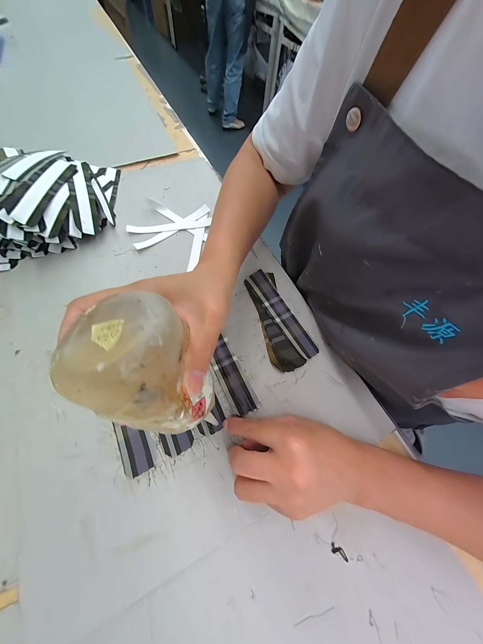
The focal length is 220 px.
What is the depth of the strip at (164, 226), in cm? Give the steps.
Edge pixels: (126, 230), (210, 223)
True span ~ 14.3 cm
Apparent span = sqrt((210 - 126)**2 + (230 - 223)**2) = 84 px
Distance = focal length * true span / apparent span = 220 * 14.3 / 84 = 37.5 cm
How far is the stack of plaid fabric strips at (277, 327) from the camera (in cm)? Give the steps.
Edge pixels: (247, 277), (301, 366)
True span ~ 14.1 cm
Apparent span = sqrt((301 - 247)**2 + (366 - 277)**2) = 104 px
Distance = focal length * true span / apparent span = 220 * 14.1 / 104 = 29.8 cm
